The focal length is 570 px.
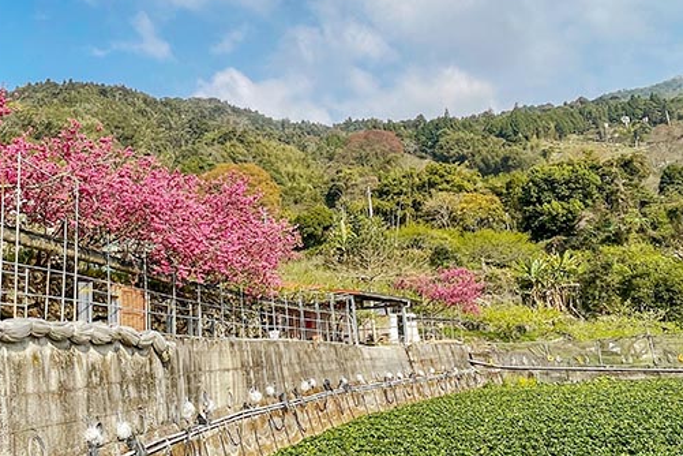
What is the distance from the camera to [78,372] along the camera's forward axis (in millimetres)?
5429

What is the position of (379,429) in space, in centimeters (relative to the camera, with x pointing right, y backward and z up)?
(78, -1327, -455)

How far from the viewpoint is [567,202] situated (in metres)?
45.4

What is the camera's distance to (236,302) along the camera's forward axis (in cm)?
1329

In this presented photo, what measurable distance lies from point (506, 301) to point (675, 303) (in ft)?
29.3

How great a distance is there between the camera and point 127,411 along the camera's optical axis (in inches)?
248

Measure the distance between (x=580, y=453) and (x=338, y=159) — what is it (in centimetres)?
5671

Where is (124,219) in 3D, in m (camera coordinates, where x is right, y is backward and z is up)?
(-4.18, -10.52, 0.17)

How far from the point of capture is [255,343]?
11.0 metres

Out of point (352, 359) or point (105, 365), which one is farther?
point (352, 359)

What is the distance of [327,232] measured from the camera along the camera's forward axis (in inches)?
1637

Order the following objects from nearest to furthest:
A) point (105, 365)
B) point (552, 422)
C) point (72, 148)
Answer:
point (105, 365), point (72, 148), point (552, 422)

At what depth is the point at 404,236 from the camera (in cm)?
4394

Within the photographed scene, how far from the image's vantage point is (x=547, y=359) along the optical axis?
27193 mm

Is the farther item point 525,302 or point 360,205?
point 360,205

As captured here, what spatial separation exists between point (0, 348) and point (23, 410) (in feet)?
1.89

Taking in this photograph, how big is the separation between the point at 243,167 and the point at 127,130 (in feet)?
36.4

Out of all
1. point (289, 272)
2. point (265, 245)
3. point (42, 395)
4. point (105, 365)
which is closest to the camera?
point (42, 395)

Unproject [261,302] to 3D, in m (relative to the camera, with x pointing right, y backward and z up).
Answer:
(-2.02, -13.88, -1.82)

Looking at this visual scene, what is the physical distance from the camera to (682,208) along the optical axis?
42813 millimetres

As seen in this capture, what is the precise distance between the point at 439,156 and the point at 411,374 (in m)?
53.1

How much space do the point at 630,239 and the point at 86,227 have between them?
39.1 meters

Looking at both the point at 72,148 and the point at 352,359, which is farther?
the point at 352,359
